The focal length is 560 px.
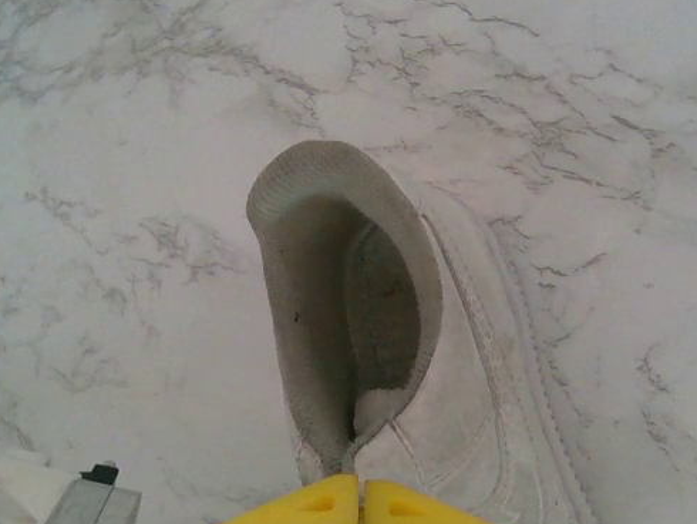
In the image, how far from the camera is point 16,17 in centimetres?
50.8

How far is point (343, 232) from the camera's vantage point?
0.222m

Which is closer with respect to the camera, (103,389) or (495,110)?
(495,110)

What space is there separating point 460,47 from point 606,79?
0.074 metres

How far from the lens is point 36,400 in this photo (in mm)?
392

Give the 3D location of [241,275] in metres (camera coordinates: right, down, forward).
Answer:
(-0.062, 0.008, 0.324)

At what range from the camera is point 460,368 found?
0.172 m

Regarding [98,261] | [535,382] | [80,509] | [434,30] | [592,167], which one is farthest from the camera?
[98,261]

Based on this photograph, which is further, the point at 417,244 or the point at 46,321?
the point at 46,321

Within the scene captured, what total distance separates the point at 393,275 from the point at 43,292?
0.296m

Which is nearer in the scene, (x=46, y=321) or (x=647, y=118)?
(x=647, y=118)

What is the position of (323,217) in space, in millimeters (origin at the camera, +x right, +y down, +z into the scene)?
(-9, -16, 201)

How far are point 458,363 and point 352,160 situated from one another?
0.070 metres

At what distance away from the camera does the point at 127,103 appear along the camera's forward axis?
16.02 inches

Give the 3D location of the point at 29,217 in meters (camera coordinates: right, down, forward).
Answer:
(-0.249, -0.035, 0.441)

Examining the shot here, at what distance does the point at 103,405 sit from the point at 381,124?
0.816ft

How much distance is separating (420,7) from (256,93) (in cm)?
10.9

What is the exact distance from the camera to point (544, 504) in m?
0.187

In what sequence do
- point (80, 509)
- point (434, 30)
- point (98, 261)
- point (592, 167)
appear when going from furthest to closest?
point (98, 261) → point (434, 30) → point (592, 167) → point (80, 509)

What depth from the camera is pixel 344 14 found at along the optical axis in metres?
0.325

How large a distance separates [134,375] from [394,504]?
30.7cm

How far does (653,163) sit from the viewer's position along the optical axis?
0.752 feet

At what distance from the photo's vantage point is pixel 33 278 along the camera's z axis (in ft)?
1.384
